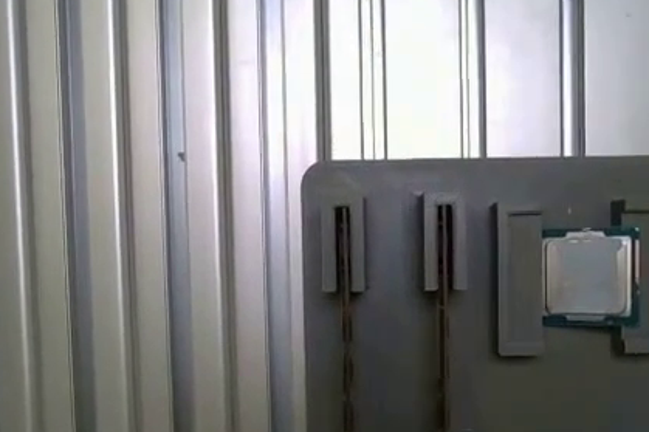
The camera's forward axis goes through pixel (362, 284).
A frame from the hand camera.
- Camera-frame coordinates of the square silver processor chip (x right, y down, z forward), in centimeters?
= [8.4, -0.3, 22.7]
